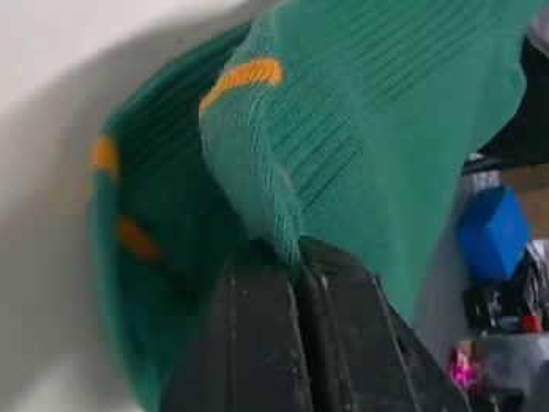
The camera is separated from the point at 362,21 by 15 centimeters.
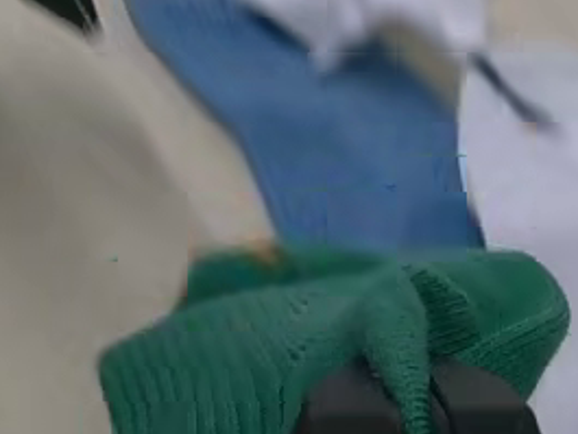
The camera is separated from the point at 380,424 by 7 centimeters.
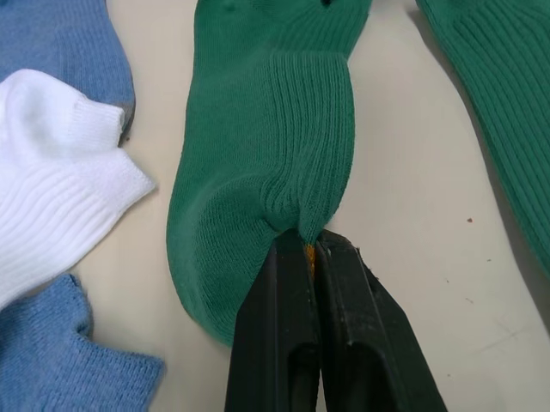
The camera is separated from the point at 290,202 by 10 centimeters.
